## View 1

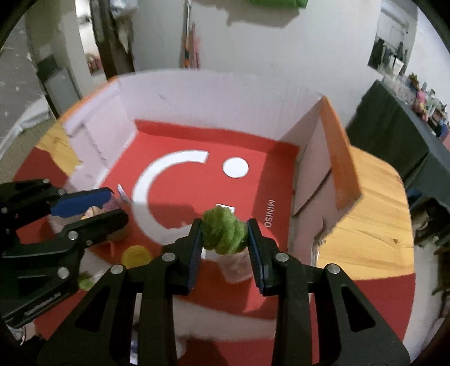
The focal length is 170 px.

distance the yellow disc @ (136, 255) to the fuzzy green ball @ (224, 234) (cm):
10
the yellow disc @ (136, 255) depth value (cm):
14
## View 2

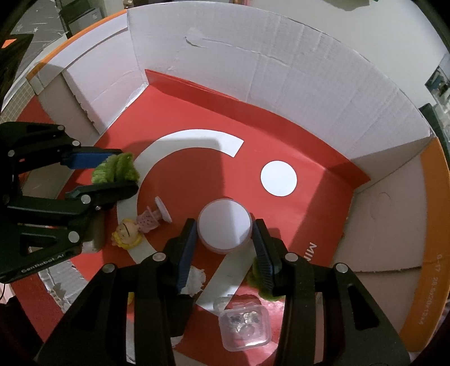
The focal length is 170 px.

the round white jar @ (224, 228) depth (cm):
11
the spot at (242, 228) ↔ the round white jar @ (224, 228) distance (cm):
1
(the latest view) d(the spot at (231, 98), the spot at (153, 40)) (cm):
10
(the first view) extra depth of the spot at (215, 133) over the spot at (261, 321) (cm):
11
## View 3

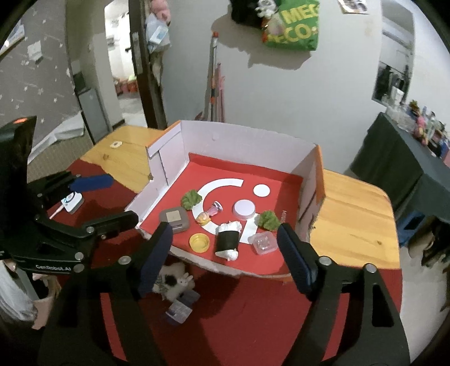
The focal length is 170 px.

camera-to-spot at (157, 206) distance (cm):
30
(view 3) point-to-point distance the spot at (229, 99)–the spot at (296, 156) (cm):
102
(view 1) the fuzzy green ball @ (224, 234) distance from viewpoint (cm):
10
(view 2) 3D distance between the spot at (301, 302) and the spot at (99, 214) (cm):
13
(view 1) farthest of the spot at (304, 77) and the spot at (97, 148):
spot at (304, 77)
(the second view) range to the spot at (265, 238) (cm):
9
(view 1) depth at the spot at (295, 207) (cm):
18
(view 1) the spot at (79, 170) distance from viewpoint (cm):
16
